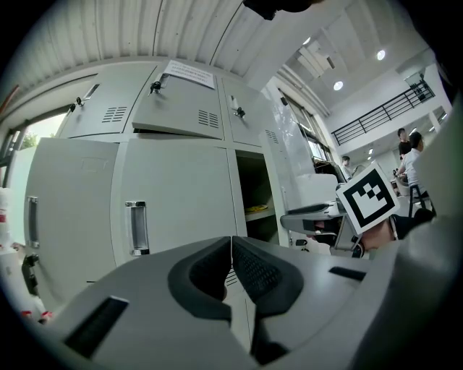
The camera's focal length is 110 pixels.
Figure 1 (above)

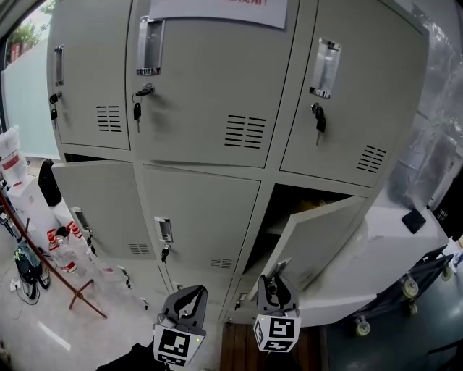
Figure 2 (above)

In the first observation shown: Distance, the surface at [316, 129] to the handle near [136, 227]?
Roughly 635.6 centimeters
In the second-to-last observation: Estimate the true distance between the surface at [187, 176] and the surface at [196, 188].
Roughly 3.6 centimeters
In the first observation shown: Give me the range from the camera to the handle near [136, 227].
Roughly 16.9 centimeters
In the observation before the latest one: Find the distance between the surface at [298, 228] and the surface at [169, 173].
Roughly 28.8 centimeters
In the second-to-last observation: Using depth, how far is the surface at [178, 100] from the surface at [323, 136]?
Roughly 656.4 centimeters
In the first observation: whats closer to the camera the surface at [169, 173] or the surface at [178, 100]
The surface at [169, 173]
